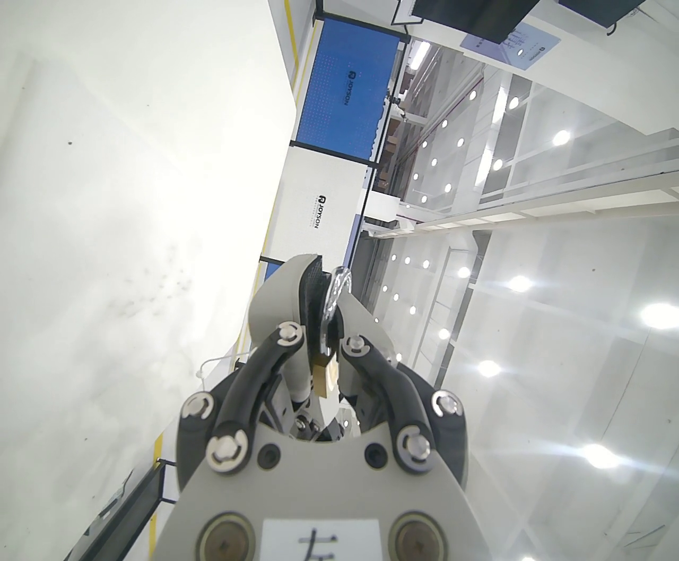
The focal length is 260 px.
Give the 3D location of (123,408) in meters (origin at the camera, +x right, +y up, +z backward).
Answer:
(-0.210, -0.130, -0.245)

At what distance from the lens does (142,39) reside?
0.143 meters

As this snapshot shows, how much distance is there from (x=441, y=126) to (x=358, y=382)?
717.7cm

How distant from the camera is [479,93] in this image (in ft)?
15.341

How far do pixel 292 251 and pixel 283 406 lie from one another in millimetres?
3051

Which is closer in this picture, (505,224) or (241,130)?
(241,130)

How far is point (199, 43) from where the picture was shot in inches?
7.67

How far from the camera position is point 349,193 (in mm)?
2936

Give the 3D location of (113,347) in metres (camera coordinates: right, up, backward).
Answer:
(-0.183, -0.056, -0.205)

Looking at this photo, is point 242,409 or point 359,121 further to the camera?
point 359,121

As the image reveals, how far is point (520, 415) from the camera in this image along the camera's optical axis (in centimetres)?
369.7

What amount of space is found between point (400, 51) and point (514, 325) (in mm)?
4162

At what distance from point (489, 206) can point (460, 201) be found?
24.22 inches

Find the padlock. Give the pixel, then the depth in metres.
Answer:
(323, 379), 0.122 metres

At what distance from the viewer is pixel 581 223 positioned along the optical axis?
11.308 feet

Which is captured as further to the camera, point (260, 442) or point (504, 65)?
point (504, 65)

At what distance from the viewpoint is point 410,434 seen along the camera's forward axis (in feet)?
0.204

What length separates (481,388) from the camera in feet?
14.135
